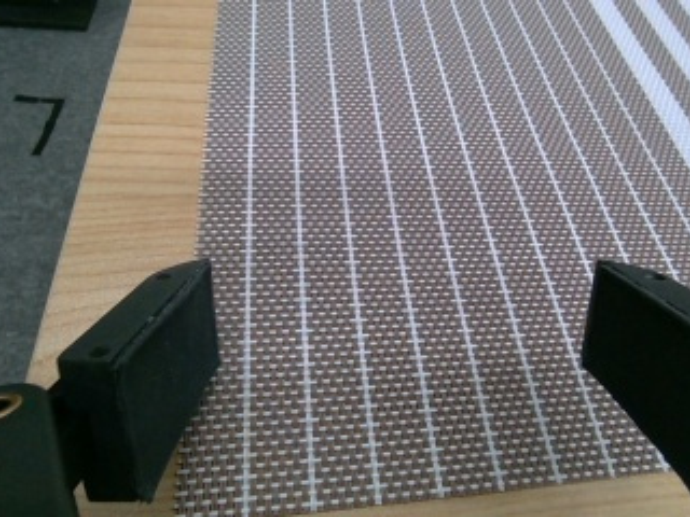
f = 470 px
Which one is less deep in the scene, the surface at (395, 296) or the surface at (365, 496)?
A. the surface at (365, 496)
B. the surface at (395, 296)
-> A
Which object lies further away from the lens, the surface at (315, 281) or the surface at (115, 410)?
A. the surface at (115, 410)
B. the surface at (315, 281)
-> B
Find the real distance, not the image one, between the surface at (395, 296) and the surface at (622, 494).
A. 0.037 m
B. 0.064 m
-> B
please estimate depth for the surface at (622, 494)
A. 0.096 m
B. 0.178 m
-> A
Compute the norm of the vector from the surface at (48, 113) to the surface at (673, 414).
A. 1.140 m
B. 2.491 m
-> A
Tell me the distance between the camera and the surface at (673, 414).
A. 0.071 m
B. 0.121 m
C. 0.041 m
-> A
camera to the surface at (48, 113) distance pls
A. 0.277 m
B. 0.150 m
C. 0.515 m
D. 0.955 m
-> D
